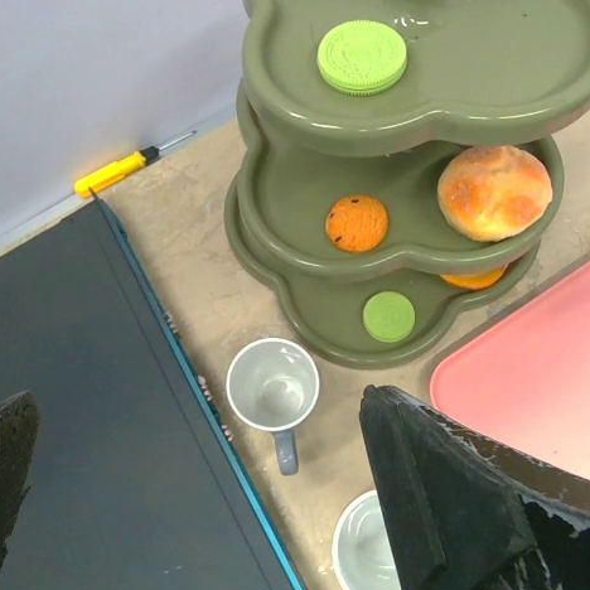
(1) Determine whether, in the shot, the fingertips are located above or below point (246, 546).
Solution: above
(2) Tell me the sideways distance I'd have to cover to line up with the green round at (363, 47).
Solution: 7.2 cm right
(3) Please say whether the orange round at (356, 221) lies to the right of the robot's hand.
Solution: yes
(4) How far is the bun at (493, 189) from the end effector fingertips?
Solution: 26.1 cm
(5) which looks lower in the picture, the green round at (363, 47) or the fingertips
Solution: the fingertips
